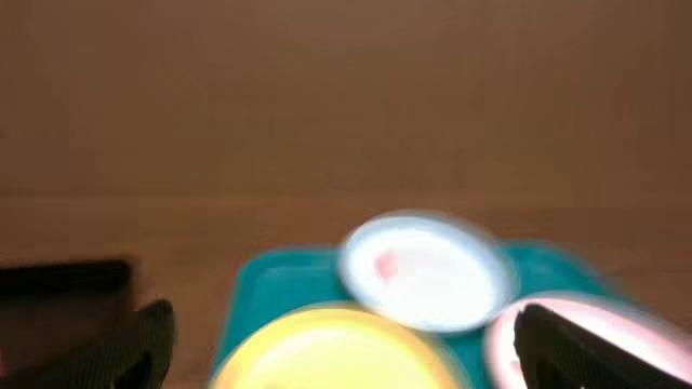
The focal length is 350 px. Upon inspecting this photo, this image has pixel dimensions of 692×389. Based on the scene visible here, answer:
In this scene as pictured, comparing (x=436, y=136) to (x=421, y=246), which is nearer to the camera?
(x=421, y=246)

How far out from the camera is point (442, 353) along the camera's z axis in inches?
12.51

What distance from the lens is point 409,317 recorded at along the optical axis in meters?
0.350

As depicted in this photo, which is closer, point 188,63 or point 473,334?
point 473,334

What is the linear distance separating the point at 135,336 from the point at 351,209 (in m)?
0.508

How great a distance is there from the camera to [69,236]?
18.68 inches

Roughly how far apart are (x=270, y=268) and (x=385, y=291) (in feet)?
0.454

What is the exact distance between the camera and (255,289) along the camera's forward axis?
38.7 cm

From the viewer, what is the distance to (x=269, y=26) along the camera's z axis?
0.536 m

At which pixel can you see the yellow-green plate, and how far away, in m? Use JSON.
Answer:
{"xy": [336, 346], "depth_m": 0.317}

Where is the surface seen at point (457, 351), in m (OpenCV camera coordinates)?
(0.102, 0.144, 0.321)

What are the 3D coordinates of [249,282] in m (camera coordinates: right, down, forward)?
(-0.109, 0.097, 0.391)

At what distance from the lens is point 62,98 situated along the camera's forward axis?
54.2 centimetres

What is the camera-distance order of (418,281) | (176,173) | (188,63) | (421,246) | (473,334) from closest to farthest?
(473,334) < (418,281) < (421,246) < (188,63) < (176,173)

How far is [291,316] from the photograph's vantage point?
1.053ft

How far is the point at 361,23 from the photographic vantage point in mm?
549

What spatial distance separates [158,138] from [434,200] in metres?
0.483

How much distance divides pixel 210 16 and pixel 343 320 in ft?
1.560
